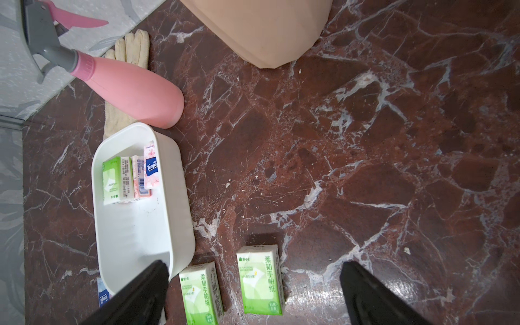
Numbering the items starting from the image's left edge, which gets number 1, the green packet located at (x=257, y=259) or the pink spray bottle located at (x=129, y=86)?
the pink spray bottle

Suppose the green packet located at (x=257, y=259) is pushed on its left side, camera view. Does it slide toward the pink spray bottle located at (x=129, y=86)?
no

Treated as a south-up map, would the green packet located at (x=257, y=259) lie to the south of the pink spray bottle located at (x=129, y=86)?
no

